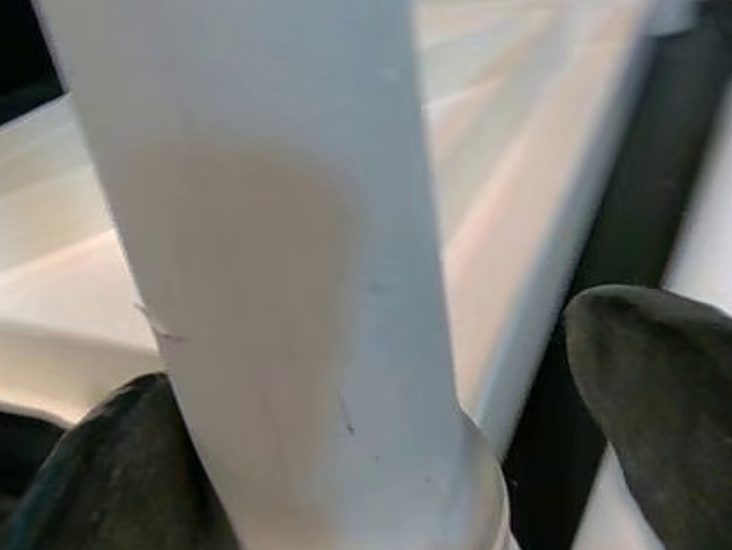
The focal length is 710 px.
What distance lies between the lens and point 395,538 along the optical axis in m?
0.079

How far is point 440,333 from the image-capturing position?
0.072 m

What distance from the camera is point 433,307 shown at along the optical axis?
70 mm

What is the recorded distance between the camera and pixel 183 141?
60mm

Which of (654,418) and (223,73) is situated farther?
(654,418)

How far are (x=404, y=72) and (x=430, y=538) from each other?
51 millimetres

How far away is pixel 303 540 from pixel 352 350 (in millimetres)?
26

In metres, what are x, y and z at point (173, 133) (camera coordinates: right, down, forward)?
(-0.017, -0.012, 0.060)

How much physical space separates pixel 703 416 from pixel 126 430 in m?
0.059

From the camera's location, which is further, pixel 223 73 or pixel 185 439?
pixel 185 439

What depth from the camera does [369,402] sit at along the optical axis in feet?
0.234

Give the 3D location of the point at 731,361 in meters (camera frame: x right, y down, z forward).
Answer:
(0.037, 0.009, 0.073)

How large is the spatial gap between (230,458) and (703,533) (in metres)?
0.049

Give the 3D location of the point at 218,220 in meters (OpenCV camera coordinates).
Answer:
(-0.013, -0.005, 0.062)

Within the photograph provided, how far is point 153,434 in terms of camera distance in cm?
7.4

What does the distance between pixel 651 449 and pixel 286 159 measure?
53 millimetres

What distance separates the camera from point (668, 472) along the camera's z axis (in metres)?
0.077

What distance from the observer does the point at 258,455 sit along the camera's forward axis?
75 mm

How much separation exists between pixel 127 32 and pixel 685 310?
0.067 metres

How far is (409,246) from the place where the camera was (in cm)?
6.5
